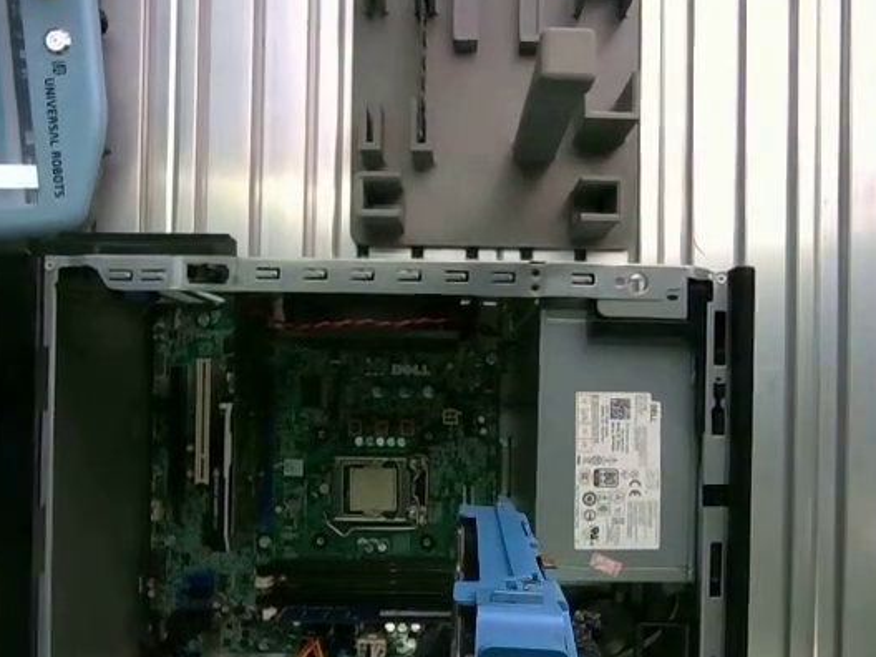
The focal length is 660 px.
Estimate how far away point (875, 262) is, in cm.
48.8
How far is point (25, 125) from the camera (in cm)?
43.6
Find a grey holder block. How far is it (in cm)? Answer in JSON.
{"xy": [564, 67], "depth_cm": 33.5}
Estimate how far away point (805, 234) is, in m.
0.486
